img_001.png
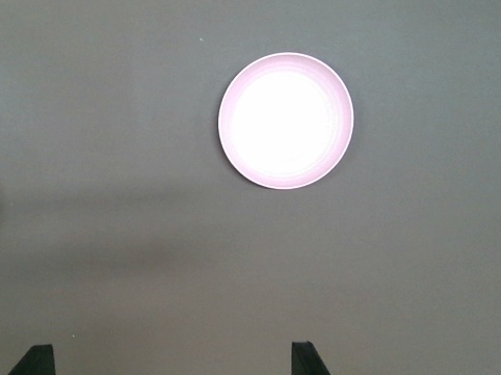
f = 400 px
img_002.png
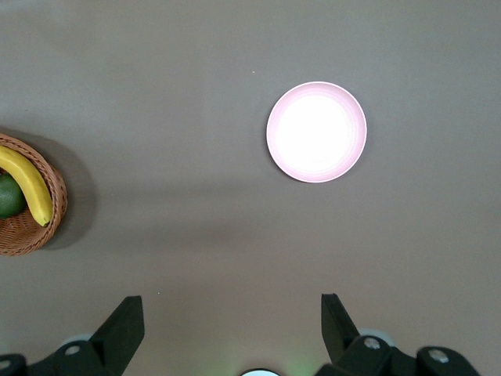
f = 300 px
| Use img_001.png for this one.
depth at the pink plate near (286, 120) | 24 inches |
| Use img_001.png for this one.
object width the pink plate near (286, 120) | 8 inches |
